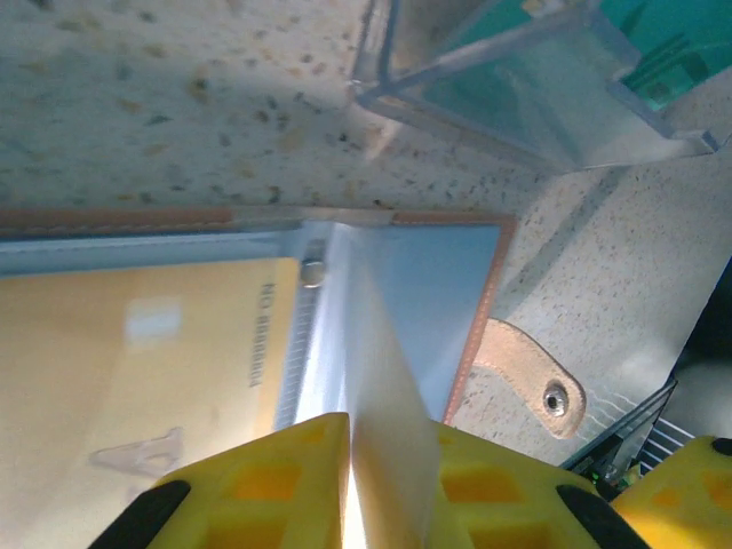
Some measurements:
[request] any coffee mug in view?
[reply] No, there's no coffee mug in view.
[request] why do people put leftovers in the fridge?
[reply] The cold slows bacteria, so the food stays safe to eat for longer.
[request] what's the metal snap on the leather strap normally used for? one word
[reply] Fastening
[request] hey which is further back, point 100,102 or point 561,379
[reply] point 561,379
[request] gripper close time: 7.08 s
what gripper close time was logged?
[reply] The logged gripper close time was 7.08 s.
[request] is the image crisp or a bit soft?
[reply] It's a bit soft, with blur on the clear sheet near the gripper.
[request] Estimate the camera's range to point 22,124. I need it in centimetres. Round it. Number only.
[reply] 6
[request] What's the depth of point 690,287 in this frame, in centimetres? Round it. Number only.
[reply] 42
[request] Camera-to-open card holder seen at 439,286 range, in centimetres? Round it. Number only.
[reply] 14
